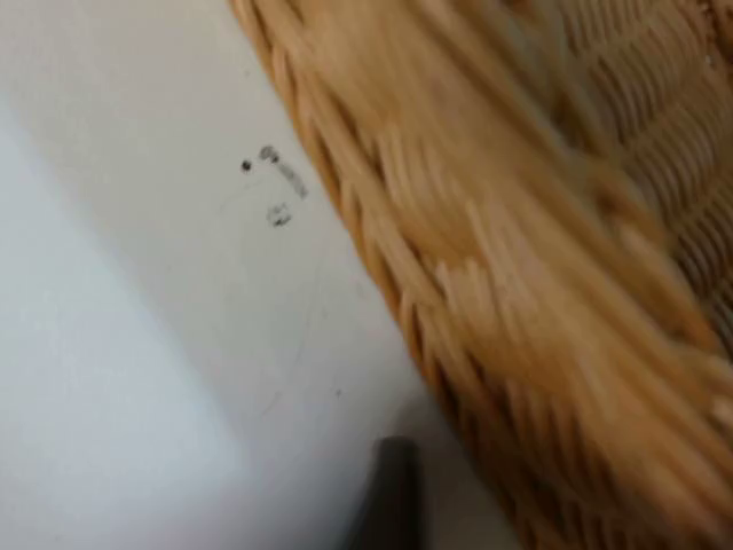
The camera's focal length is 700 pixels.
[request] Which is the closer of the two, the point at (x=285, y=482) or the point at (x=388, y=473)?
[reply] point at (x=388, y=473)
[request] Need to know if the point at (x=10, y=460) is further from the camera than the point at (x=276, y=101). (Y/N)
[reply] N
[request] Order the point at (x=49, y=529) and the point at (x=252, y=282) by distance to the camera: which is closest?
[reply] point at (x=49, y=529)
